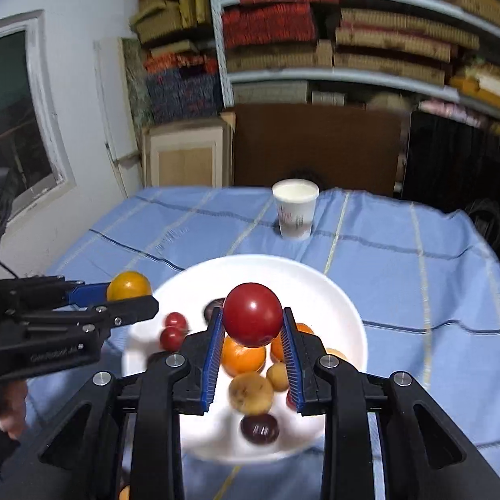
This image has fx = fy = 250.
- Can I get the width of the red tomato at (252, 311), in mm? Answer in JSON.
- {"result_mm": 28}
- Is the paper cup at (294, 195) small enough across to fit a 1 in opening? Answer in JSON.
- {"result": false}
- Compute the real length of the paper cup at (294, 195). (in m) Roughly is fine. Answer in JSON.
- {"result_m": 0.10}
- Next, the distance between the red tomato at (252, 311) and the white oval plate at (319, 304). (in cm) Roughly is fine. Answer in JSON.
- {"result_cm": 19}
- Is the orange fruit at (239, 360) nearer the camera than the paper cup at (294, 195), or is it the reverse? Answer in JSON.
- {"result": "orange fruit"}
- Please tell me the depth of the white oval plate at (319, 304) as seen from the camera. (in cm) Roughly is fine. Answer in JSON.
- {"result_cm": 28}
